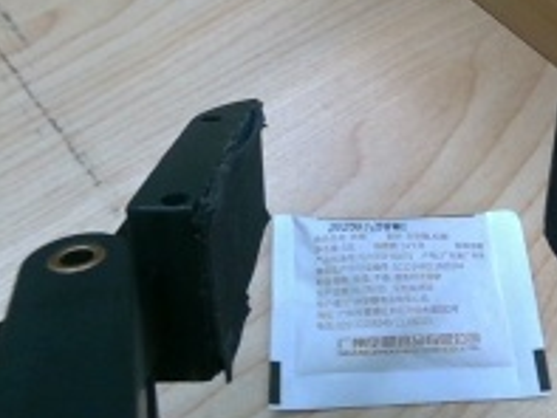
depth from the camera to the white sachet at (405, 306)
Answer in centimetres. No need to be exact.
Roughly 15 centimetres.
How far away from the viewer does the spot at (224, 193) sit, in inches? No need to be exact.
Roughly 3 inches.
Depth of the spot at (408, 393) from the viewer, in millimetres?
Roughly 148 millimetres.
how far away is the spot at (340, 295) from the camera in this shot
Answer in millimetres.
Roughly 155 millimetres.
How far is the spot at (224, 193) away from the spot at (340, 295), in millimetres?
Roughly 78 millimetres.
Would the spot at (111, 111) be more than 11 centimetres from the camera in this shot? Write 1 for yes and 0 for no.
1
